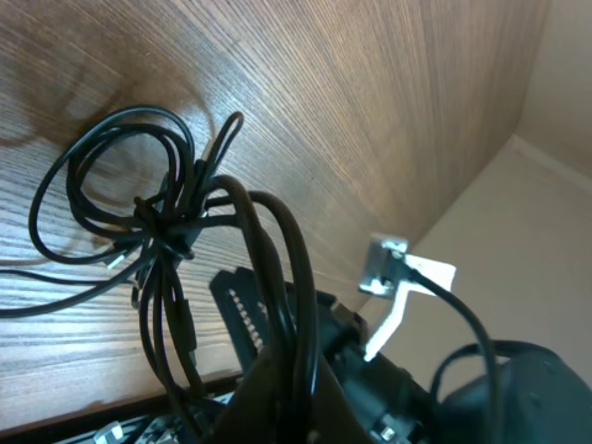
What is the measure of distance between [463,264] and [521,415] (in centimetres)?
81.7

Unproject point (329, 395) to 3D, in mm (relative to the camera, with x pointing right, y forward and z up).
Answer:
(6, 68, -29)

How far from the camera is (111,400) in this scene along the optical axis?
1.353 feet

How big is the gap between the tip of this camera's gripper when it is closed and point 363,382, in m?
0.158

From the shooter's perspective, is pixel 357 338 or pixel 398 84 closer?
pixel 357 338

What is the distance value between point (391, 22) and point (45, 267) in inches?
12.56

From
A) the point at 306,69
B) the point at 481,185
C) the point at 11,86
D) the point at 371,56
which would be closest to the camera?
the point at 11,86

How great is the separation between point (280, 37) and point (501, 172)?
86.5cm

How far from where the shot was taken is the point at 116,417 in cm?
42.2

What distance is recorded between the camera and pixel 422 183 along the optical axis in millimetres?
684

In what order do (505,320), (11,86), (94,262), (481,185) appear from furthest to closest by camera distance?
(481,185) > (505,320) > (94,262) > (11,86)

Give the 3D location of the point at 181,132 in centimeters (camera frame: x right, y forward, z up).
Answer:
(-7.2, 25.2, 5.6)

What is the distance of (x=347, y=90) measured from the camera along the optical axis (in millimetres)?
353

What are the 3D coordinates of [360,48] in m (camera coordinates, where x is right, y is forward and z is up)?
(0.053, 0.329, 0.143)

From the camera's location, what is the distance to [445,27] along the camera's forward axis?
402 mm

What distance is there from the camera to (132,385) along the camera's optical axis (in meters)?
0.425

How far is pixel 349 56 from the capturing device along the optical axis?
324mm

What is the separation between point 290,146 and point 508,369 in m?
0.234

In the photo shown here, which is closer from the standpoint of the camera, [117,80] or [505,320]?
[117,80]

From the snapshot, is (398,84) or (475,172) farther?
(475,172)

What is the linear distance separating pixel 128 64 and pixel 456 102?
0.480 m

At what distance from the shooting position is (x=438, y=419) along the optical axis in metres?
0.226

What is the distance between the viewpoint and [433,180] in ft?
2.383

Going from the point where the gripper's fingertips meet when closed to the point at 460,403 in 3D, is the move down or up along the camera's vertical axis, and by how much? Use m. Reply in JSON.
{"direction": "down", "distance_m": 0.063}

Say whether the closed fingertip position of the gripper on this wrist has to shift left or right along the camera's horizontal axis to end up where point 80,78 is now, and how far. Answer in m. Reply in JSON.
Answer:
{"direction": "left", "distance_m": 0.102}

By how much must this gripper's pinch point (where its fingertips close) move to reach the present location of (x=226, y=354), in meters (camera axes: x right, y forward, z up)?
(-0.096, 0.464, -0.152)

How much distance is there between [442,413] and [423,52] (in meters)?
0.335
